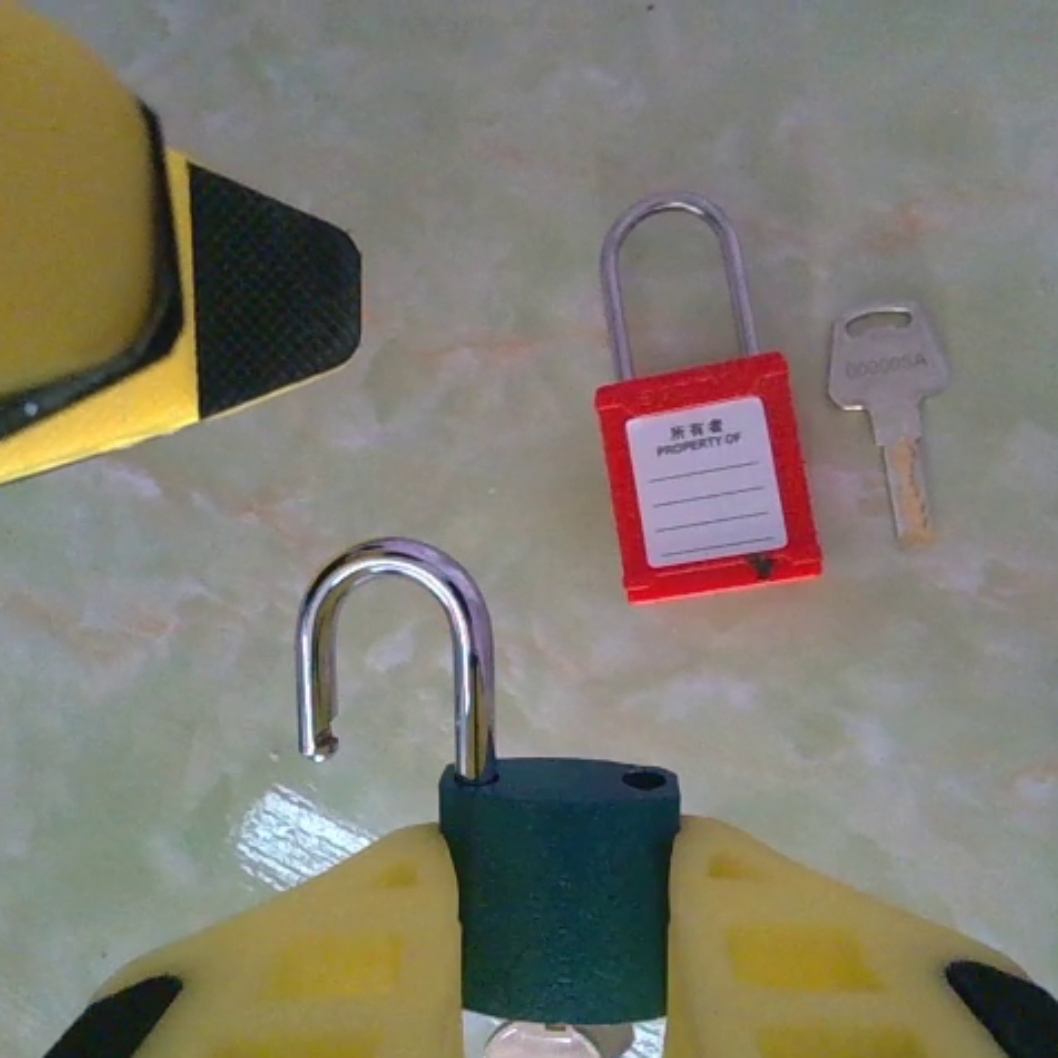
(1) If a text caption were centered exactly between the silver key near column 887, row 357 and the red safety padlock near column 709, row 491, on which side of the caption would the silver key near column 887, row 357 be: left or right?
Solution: right
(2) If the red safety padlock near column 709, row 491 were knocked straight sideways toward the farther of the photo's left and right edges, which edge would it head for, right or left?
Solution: left
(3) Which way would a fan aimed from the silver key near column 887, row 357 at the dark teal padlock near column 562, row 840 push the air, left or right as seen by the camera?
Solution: left
